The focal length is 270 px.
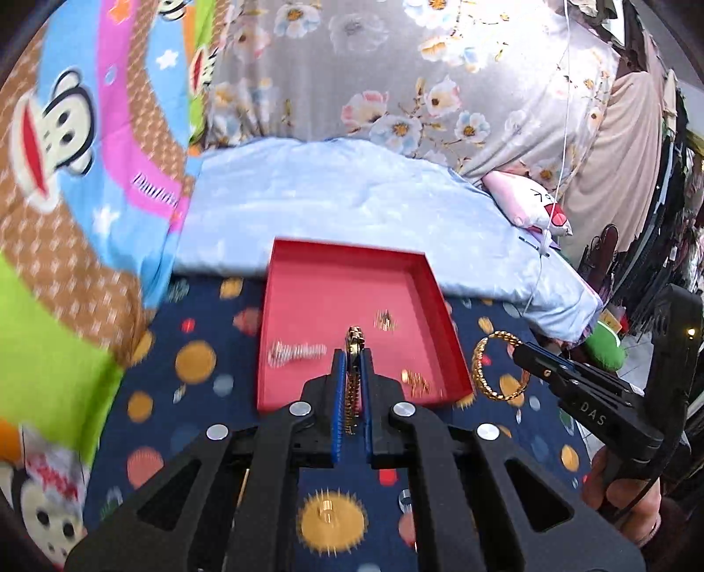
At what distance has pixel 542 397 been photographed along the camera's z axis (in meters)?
0.339

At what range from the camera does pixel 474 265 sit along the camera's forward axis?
0.555 m

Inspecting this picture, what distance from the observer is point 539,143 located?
89.3 centimetres

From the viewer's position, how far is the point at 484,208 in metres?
0.977

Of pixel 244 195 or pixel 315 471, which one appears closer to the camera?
pixel 315 471

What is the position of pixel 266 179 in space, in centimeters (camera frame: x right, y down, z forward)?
(-23.1, -28.7, 66.2)

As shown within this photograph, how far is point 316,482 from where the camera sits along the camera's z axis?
21.2 cm

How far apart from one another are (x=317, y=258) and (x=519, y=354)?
1.017ft

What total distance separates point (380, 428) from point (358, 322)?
295 millimetres

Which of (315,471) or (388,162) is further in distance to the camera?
(388,162)

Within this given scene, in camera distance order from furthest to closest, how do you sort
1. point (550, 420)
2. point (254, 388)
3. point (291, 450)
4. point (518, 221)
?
point (518, 221) > point (550, 420) > point (254, 388) > point (291, 450)

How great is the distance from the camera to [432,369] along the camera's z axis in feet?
1.127

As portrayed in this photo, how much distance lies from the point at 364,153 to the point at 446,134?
0.378 m

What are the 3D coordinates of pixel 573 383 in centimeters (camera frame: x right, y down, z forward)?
(13.5, 5.9, 11.6)

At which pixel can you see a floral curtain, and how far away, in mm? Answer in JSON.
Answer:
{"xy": [396, 66], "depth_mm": 761}

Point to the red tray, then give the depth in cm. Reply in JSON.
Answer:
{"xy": [281, 308], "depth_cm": 35.4}

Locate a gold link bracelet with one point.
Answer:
(354, 352)

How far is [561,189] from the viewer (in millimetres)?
984

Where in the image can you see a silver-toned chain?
(297, 352)

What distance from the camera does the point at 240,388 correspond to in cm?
27.3

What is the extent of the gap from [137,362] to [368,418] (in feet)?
1.090
